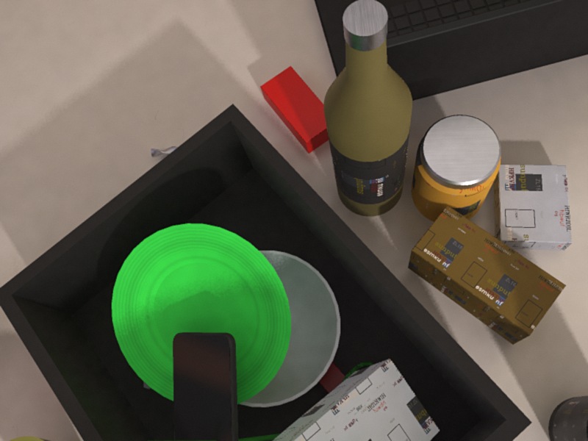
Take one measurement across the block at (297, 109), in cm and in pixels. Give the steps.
Actual size ≈ 4.9 cm
Endpoints: (283, 121), (315, 95)
Size in the image = √((315 - 283)² + (121 - 95)²) = 41 px
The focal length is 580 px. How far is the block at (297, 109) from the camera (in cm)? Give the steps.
Distance from the camera = focal length × actual size / size in the image = 580 × 4.9 / 41 = 69.3 cm
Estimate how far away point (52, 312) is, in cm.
62.1
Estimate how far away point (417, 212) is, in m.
0.655
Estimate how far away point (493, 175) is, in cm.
55.5
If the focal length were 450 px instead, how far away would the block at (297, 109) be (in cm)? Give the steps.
Distance from the camera = focal length × actual size / size in the image = 450 × 4.9 / 41 = 53.8 cm
